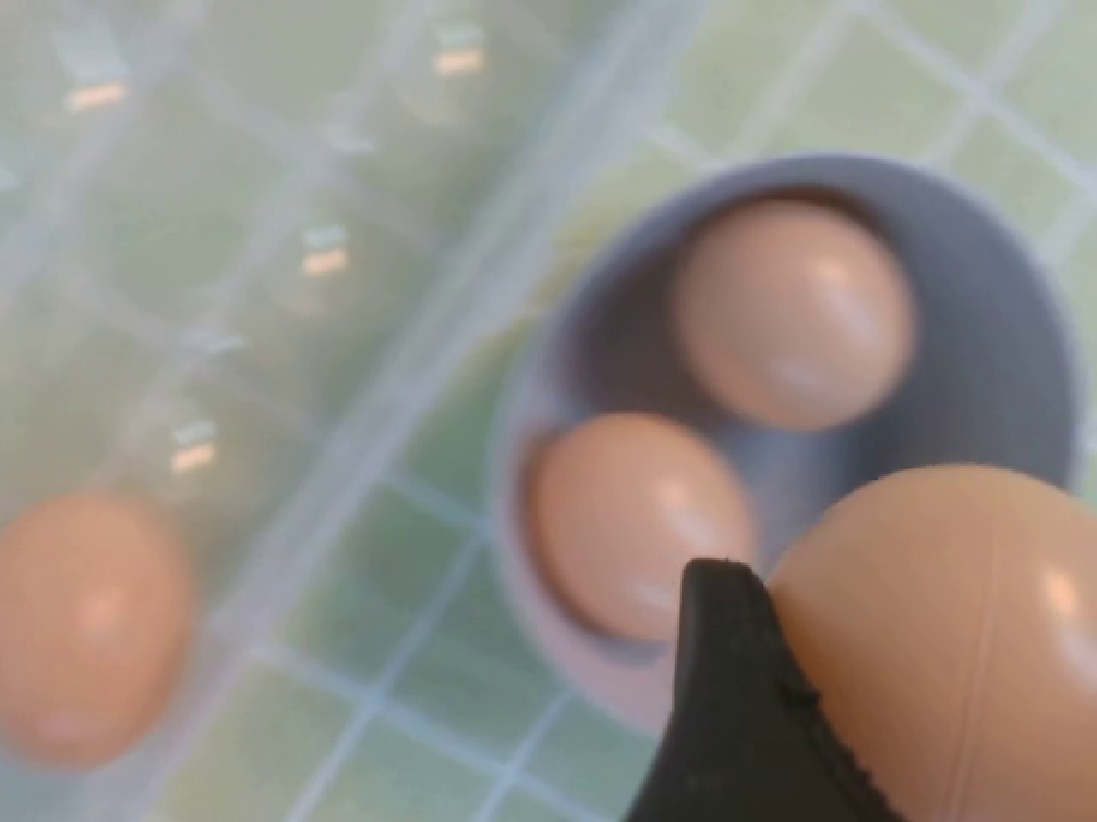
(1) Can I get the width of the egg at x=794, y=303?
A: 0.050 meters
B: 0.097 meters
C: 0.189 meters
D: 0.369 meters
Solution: A
